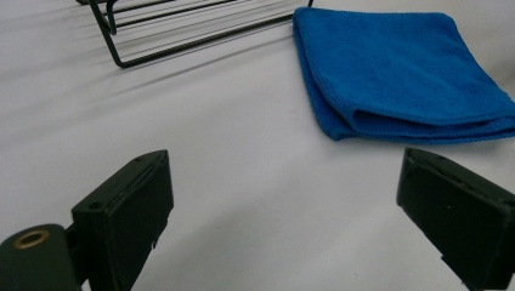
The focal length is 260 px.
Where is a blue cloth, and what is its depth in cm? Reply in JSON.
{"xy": [401, 87], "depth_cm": 20.0}
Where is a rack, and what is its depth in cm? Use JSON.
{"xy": [182, 26], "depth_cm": 24.3}
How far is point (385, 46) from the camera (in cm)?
23.4
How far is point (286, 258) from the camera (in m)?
0.133
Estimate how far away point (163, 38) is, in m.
0.229
